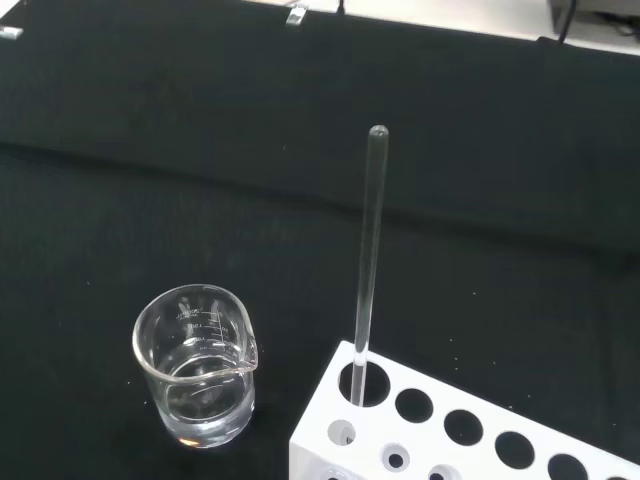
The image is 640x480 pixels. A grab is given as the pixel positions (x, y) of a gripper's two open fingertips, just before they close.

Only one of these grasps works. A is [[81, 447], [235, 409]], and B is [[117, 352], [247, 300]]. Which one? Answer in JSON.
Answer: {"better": "B", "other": "slips"}

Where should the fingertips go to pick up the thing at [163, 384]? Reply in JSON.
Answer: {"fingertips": [[122, 376], [268, 338]]}

